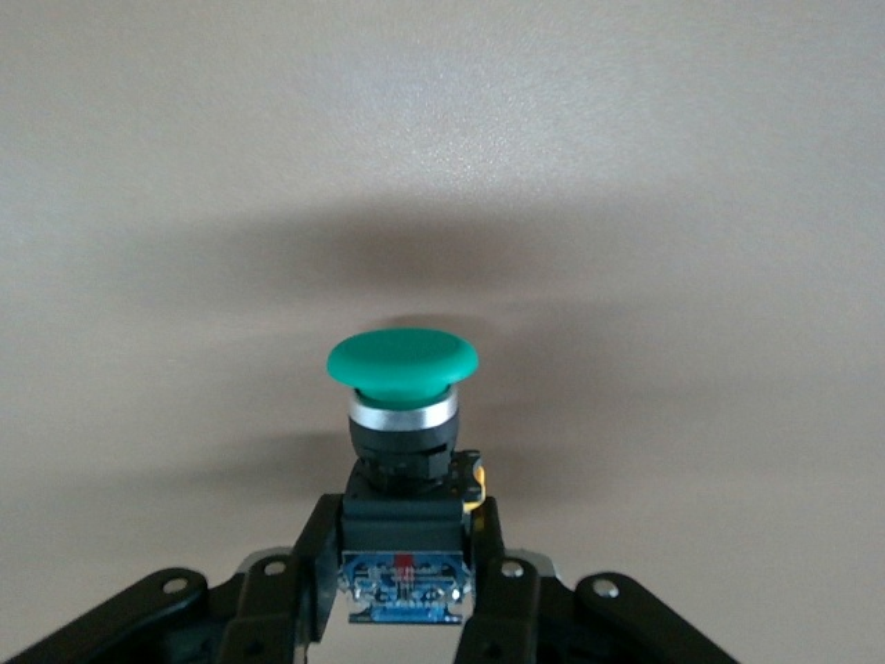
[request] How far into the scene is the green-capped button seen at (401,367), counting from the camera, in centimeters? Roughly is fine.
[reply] It's 13 cm away.
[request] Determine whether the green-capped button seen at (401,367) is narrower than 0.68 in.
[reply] No.
